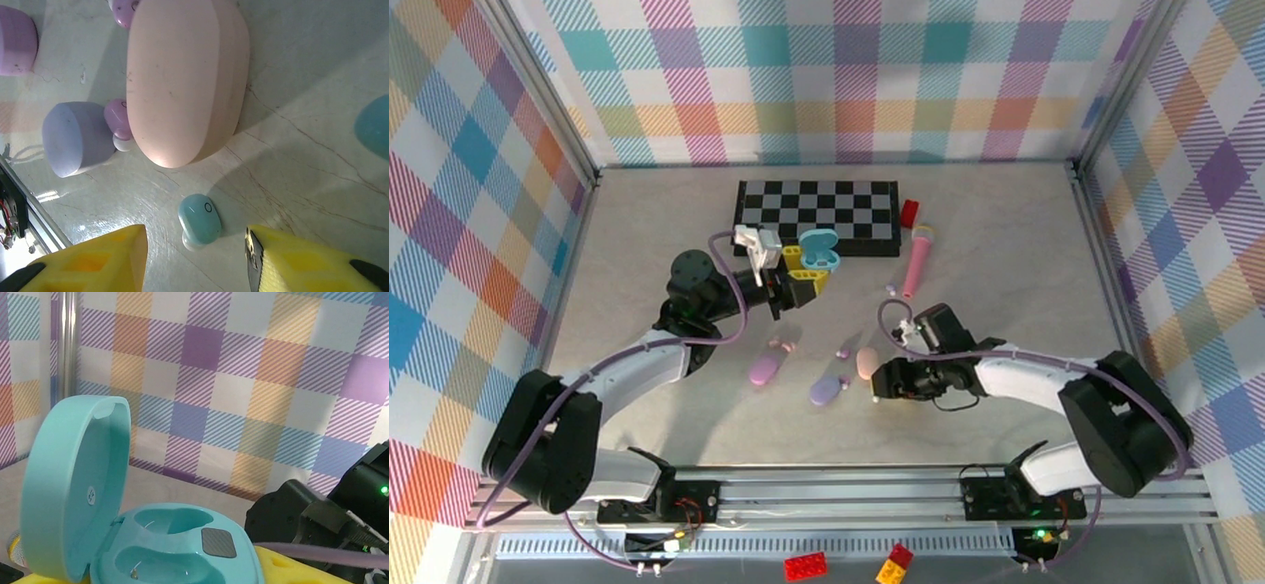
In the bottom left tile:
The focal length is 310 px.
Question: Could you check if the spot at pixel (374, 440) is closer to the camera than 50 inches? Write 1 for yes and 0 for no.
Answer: 1

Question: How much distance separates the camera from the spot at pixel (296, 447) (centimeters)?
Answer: 71.8 centimeters

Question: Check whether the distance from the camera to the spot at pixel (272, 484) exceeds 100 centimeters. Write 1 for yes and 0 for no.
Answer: 0

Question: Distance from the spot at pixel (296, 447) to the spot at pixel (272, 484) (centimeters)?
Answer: 10.5 centimeters

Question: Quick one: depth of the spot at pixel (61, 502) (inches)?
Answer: 1.9 inches

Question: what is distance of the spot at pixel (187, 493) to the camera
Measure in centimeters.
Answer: 67.1 centimeters

